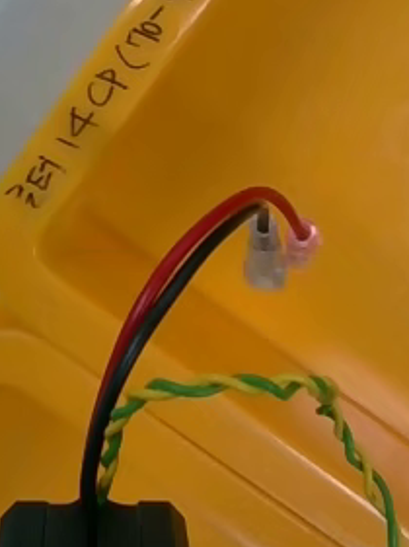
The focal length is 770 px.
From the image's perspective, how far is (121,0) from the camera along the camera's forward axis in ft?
0.786

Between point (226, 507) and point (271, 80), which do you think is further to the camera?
point (271, 80)

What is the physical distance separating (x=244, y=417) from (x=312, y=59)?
0.116 m

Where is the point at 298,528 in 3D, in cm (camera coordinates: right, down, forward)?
(2.3, 6.5, 21.5)

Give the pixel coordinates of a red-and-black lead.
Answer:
(156,287)

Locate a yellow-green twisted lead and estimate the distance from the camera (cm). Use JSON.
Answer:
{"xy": [351, 452], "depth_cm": 23.5}

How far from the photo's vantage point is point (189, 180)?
0.255 metres

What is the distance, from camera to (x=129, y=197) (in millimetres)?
255

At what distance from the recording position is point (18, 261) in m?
0.190

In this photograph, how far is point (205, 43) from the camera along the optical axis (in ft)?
0.799

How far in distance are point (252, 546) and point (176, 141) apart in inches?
4.75

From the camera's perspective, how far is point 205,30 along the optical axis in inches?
9.54

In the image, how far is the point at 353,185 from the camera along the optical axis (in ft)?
0.853

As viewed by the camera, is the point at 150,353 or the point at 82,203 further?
the point at 82,203

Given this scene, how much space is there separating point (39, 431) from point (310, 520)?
0.339 feet

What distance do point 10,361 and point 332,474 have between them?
8.8 centimetres

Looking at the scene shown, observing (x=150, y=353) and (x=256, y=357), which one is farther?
(x=256, y=357)

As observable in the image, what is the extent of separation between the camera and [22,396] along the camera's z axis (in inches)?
7.92

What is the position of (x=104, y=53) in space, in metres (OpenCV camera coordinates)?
(-0.024, -0.052, 0.178)
